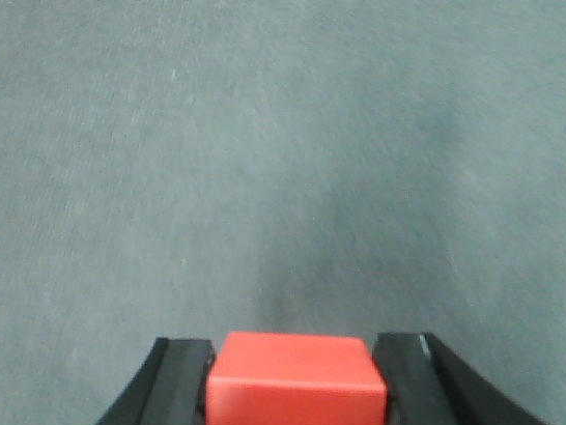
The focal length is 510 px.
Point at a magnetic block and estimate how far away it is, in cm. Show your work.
Pixel: (295, 401)
Opposite edges: (206, 414), (384, 414)
Size in pixels = 384 − 206 = 178 px
Actual size ≈ 3.3 cm
Depth = focal length × actual size ÷ size in pixels = 510 × 3.3 ÷ 178 = 9.5 cm
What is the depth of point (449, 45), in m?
0.292
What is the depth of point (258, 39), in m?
0.288
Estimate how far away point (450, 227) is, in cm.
26.4
